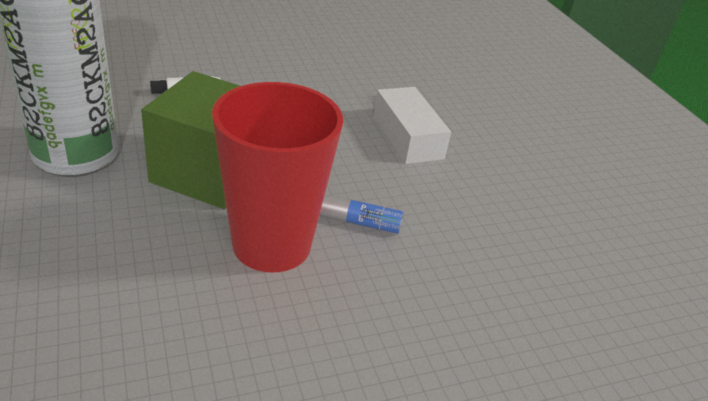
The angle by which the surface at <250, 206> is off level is 84 deg.
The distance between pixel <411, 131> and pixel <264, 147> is 0.172m.
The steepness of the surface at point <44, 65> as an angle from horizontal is 90 deg.
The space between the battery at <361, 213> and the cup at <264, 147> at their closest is 0.013m.
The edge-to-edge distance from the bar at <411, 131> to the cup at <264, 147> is 0.102m.
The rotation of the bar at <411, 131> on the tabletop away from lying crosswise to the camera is 70 deg.
